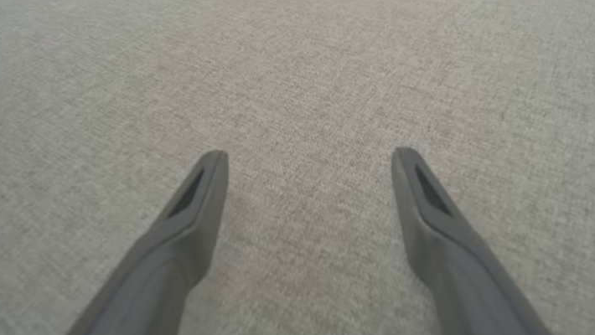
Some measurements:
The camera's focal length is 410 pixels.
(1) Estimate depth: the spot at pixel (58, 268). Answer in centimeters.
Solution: Around 11.1 cm.
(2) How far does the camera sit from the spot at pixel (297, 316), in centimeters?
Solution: Close to 9.3 cm.
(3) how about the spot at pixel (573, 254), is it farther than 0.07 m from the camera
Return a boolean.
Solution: True
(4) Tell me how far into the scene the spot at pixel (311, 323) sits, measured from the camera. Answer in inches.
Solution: It's 3.6 in away.
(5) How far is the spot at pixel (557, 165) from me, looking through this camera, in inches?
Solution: Close to 4.5 in.
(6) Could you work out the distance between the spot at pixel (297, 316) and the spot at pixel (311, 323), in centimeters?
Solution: About 0.3 cm.
